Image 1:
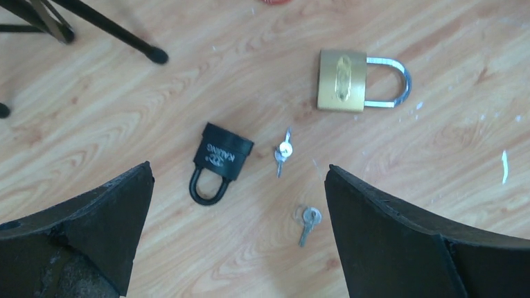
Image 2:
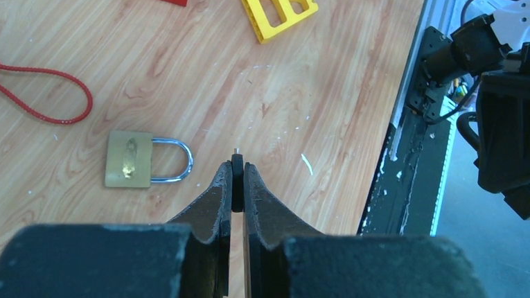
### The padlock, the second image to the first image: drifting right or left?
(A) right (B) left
(A) right

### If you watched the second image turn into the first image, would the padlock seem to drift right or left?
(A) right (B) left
(A) right

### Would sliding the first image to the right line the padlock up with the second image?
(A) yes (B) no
(B) no

